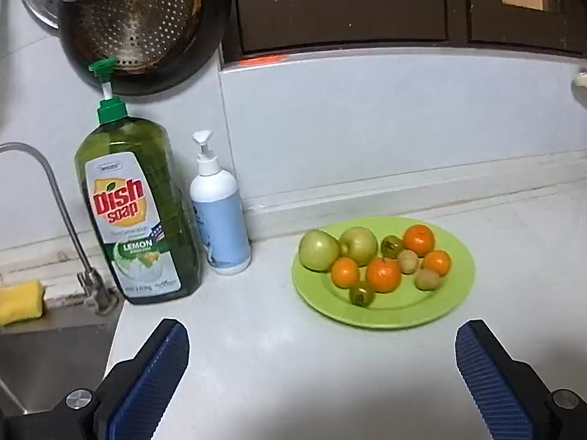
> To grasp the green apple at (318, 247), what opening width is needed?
Around 1.8 in
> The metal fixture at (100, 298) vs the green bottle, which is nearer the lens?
The green bottle
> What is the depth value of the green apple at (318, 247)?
Around 17.0 in
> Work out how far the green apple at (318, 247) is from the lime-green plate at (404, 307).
Around 4.8 in
